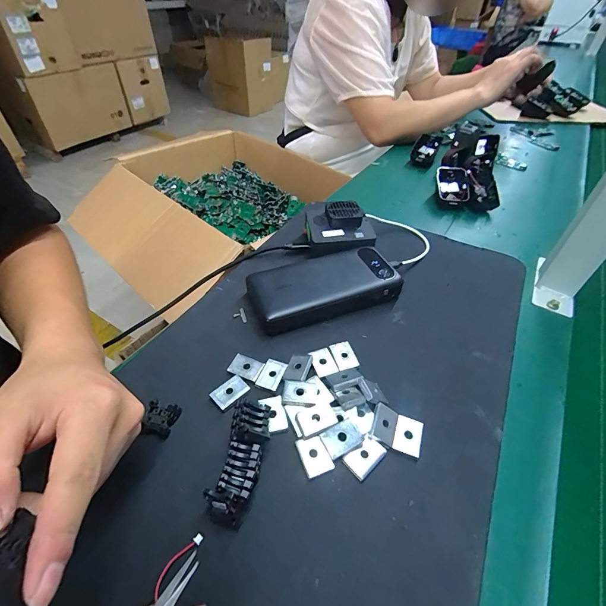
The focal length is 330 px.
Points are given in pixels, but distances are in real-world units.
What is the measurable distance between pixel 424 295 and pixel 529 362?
117 mm

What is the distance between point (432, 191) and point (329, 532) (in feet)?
1.711

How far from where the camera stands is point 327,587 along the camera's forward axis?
0.191 m

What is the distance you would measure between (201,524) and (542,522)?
0.226 metres

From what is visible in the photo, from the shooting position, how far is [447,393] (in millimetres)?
281

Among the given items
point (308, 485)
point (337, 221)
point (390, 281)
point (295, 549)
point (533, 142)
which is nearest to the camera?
point (295, 549)

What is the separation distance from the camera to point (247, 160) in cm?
101.1

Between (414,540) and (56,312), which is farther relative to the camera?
(56,312)

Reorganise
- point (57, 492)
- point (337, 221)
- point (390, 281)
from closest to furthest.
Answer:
point (57, 492) → point (390, 281) → point (337, 221)

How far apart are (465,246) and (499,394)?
0.225m

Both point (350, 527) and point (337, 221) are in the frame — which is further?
point (337, 221)

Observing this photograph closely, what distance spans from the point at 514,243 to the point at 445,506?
1.216ft

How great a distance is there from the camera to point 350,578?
0.638 ft

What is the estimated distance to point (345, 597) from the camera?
0.618ft

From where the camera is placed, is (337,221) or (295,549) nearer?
(295,549)

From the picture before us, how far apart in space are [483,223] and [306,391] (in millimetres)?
395

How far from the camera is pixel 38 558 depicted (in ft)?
0.425

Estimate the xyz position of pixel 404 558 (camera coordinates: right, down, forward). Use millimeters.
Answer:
(62, 156, 202)

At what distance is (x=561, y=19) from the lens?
192.2 centimetres

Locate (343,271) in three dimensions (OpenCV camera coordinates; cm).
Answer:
(4.4, -3.5, 35.9)

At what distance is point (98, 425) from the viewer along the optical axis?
0.169 m

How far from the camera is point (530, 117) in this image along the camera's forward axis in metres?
0.875

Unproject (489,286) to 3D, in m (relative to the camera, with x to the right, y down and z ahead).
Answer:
(0.214, -0.019, 0.380)
